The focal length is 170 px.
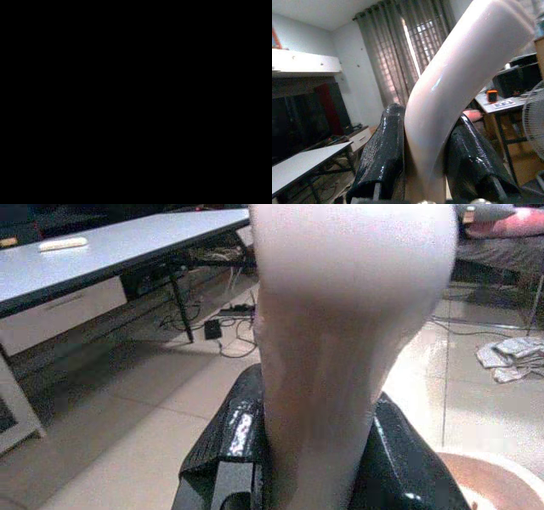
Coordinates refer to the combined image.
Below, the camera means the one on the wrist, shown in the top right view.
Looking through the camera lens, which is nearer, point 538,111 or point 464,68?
point 464,68

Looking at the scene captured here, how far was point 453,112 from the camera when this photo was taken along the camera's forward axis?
0.207 feet

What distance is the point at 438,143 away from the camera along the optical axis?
6.6cm

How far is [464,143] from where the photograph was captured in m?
0.062

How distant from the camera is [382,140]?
2.47 inches

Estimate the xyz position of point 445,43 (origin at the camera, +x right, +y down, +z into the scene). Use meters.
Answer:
(0.015, -0.023, 0.069)

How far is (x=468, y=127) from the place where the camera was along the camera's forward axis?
0.070 metres

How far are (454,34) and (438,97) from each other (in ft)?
0.084

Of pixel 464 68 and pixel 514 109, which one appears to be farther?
pixel 514 109

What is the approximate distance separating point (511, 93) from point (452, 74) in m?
1.118

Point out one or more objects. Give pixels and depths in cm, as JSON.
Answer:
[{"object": "dustpan handle", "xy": [450, 93], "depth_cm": 6.2}]

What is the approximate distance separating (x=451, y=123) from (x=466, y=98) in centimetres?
1.1

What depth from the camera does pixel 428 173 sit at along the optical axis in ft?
0.229

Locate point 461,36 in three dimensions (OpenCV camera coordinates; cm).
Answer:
(1.9, -2.3, 6.2)

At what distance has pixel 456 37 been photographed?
64 millimetres

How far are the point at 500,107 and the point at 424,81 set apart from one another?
0.976m

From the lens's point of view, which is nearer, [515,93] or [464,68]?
[464,68]

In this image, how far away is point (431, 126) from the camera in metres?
0.064
